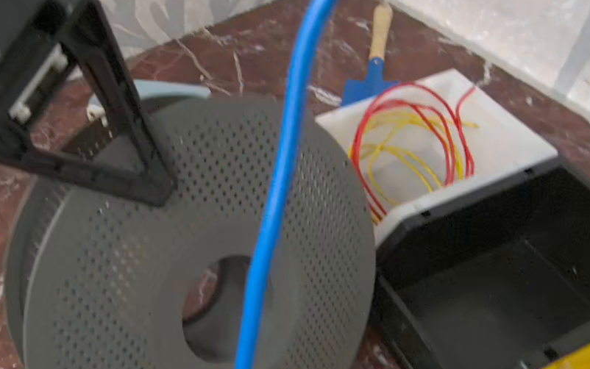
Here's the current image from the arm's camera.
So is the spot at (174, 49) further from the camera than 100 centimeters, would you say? No.
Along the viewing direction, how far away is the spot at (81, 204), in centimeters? It's 19.0 centimeters away.
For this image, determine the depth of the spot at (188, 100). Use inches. It's 8.4 inches away.
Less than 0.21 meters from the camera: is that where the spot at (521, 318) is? No.
